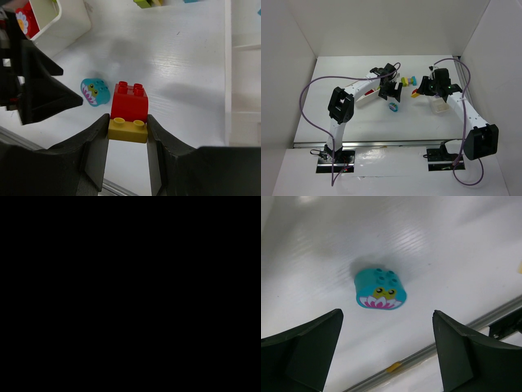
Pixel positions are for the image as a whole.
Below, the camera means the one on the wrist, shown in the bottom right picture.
The depth of point (x=302, y=301) is twenty centimetres.
In this photo, of the cyan brick seen at (x=379, y=289) and point (x=269, y=377), the one closer to the camera is point (x=269, y=377).
Point (x=412, y=341) appears at a camera distance of thirty-three centimetres.
